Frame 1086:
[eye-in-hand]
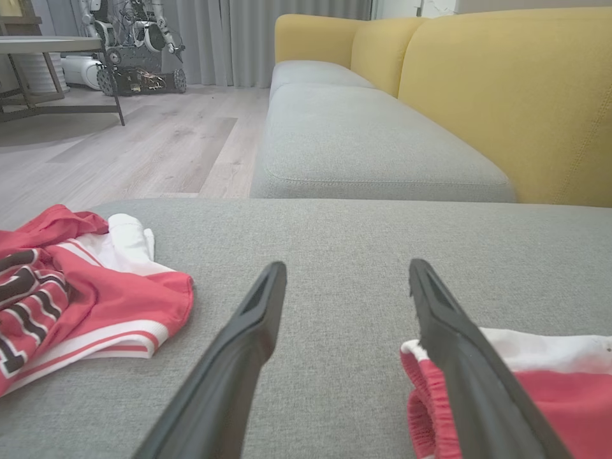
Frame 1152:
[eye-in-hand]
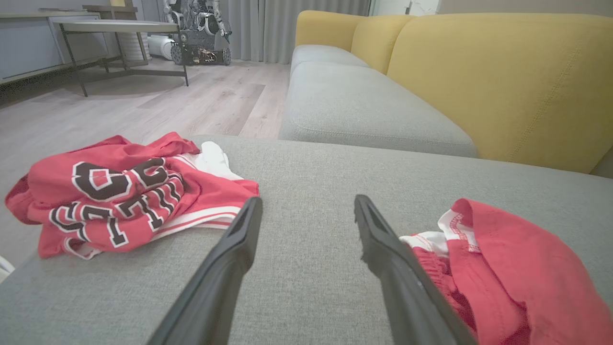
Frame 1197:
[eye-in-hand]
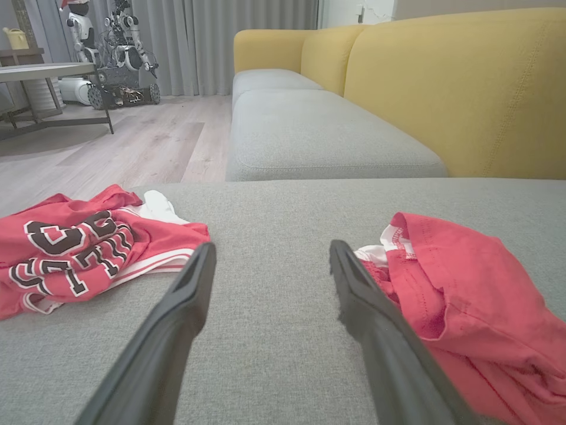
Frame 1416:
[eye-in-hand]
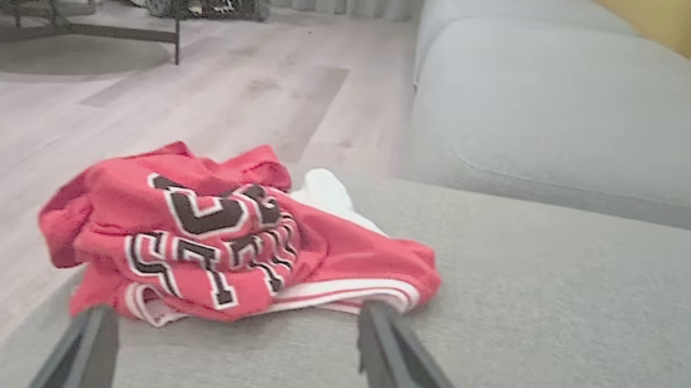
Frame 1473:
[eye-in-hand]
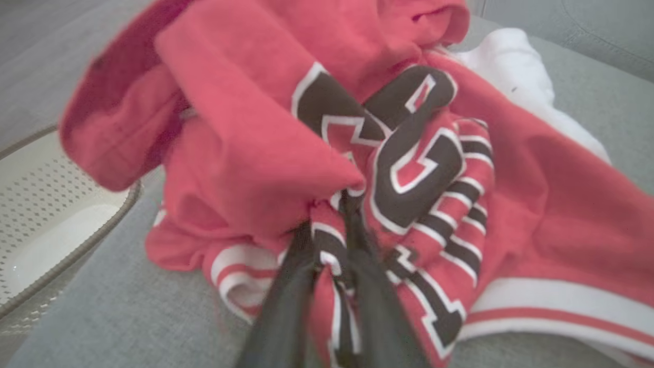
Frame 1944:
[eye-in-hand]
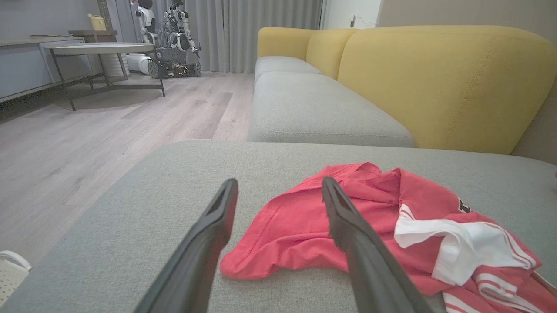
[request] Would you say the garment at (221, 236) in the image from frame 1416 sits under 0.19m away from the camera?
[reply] no
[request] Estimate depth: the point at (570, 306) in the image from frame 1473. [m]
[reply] Estimated at 0.077m.
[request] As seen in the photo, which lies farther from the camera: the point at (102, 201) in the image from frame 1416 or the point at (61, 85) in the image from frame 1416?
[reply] That's the point at (61, 85) in the image from frame 1416.
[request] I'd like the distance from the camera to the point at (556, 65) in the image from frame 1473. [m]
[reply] Looks like 0.176m.
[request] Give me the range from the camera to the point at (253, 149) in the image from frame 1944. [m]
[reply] Maybe 0.469m.
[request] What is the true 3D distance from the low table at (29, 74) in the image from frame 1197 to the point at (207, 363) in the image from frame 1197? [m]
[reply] The distance is about 2.097m.
